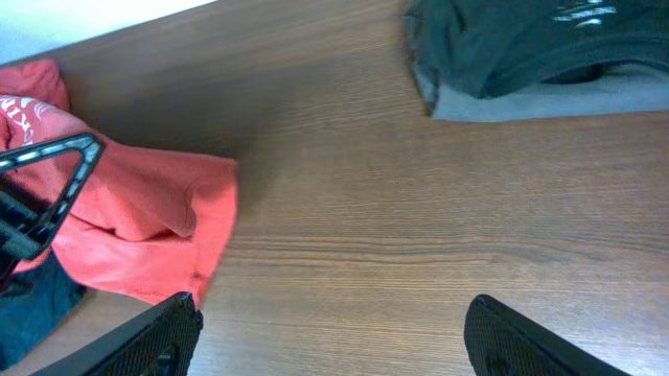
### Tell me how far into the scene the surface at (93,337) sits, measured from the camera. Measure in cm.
48.5 cm

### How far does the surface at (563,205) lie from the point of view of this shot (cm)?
34.0 cm

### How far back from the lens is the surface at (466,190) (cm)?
37.1 cm

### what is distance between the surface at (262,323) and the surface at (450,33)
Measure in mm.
383 mm

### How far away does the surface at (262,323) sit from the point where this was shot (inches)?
16.2 in

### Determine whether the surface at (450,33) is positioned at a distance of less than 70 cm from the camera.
Yes

